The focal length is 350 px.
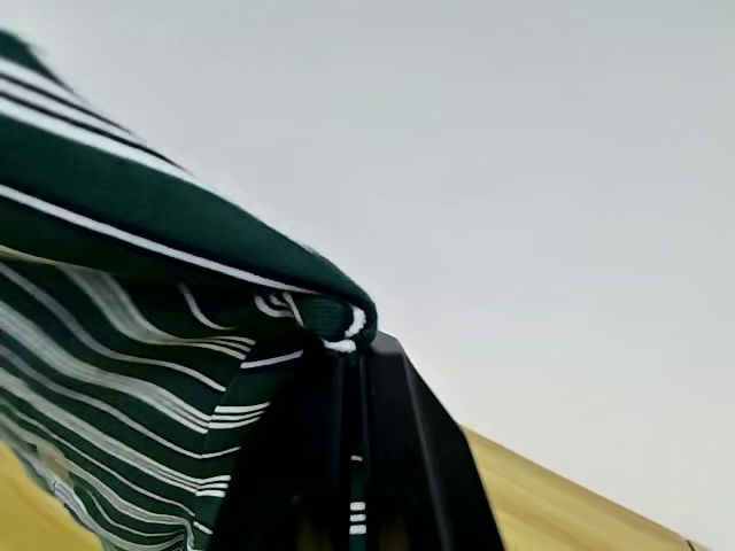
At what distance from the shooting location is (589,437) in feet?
1.611

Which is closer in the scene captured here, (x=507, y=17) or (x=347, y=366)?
(x=347, y=366)

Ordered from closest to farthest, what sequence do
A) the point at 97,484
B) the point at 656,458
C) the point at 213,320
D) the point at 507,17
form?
1. the point at 213,320
2. the point at 97,484
3. the point at 507,17
4. the point at 656,458

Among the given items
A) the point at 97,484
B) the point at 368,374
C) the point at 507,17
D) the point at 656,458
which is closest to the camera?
the point at 368,374

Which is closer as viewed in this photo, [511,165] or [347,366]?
[347,366]

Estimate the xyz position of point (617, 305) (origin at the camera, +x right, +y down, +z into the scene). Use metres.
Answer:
(0.301, 0.011, 0.419)

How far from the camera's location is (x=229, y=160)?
1.666ft

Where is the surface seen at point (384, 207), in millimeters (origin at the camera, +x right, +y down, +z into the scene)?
(23, -119, 462)

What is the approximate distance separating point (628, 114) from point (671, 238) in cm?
14.0

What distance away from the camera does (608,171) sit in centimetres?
37.6

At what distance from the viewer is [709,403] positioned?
0.425 m

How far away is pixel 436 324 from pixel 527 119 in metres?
0.271

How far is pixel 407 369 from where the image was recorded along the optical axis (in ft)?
0.240

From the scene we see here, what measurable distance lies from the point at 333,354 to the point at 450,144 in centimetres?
40.4

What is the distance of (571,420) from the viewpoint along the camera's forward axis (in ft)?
1.606

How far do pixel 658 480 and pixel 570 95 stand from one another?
0.522 meters

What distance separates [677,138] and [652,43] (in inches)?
3.71

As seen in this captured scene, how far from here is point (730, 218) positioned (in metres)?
0.355

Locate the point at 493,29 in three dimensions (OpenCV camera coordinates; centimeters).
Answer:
(13.2, -28.0, 36.3)

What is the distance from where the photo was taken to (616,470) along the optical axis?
49.8 centimetres

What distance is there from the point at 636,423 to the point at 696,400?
7.3 centimetres

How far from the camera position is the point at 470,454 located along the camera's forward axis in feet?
0.206

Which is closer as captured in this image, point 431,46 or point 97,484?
point 97,484
